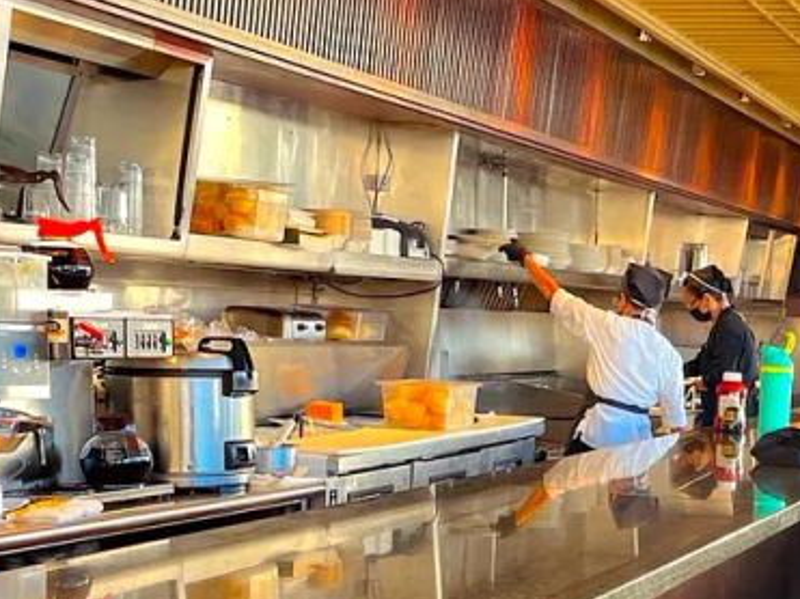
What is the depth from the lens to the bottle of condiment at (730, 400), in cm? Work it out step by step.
Edges: (734, 372), (730, 434)
Real span across the view ≈ 23.6 cm
Span in the image = √((734 - 730)² + (434 - 372)²) = 62 px
Focal length ≈ 1570 px
Depth = focal length × real span / span in the image = 1570 × 23.6 / 62 = 597.6 cm
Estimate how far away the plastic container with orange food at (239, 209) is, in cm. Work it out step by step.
Edges: (192, 202), (289, 214)
Real span across the view ≈ 34.4 cm
Span in the image = √((289 - 192)² + (214 - 202)²) = 98 px
Depth = focal length × real span / span in the image = 1570 × 34.4 / 98 = 551.1 cm
